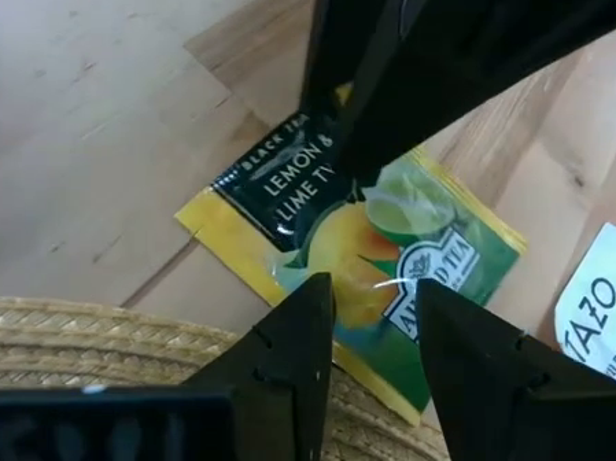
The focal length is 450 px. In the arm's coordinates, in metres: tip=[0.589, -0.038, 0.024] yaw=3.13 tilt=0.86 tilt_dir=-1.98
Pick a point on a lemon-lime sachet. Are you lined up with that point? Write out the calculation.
Lemon-lime sachet: at (360, 247)
Spot straight below the gripper: (376, 295)
Error right in the image ~ -0.008 m
Error up in the image ~ 0.009 m
Image right, in the arm's axes = (cos(yaw), sin(yaw)) = (cos(3.13), sin(3.13)) = (-1.000, 0.012)
Image up, in the arm's axes = (-sin(yaw), cos(yaw)) = (-0.012, -1.000)
Move = error right * image right + error up * image up = -0.008 * (-1.000, 0.012) + 0.009 * (-0.012, -1.000) = (0.008, -0.009) m
Goal = tip + move = (0.589, -0.038) + (0.008, -0.009) = (0.597, -0.047) m
Length of the move = sqrt(0.008**2 + (-0.009)**2) = 0.012 m
Lined up (within 0.02 m)? 0.012 < 0.02, so yes
